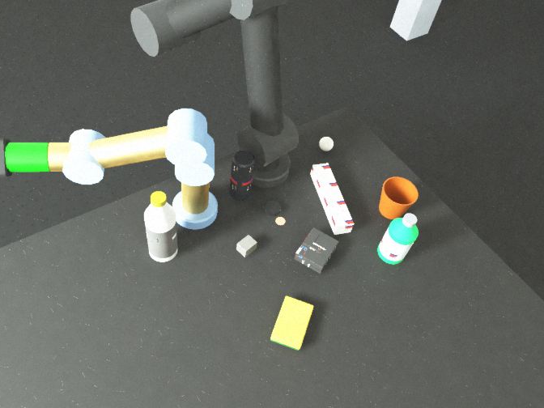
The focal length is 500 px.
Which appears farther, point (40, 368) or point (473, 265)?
point (473, 265)

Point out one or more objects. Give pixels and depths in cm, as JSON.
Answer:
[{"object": "cup", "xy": [398, 194], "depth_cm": 130.1}, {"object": "bottle", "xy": [161, 228], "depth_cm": 103.0}, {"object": "box", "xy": [316, 250], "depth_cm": 116.6}]

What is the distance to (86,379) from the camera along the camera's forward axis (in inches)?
38.05

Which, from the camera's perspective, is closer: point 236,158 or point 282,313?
point 282,313

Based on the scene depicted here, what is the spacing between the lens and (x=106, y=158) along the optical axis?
104.5 cm

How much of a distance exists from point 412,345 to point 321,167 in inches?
19.49

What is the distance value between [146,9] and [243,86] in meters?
1.626

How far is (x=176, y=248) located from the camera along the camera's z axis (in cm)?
114.0

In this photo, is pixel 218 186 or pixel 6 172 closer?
pixel 6 172

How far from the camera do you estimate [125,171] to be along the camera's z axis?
7.303ft

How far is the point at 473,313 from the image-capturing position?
114.8 centimetres

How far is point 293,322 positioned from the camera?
3.469 ft

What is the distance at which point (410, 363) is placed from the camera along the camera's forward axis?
1058mm

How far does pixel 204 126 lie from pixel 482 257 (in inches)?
30.11

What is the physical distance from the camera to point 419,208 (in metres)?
1.320

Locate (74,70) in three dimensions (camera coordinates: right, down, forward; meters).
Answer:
(-0.996, -0.671, 2.569)

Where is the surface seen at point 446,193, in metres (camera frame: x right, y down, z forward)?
(0.837, -0.049, 2.377)

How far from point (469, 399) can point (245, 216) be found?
0.641m
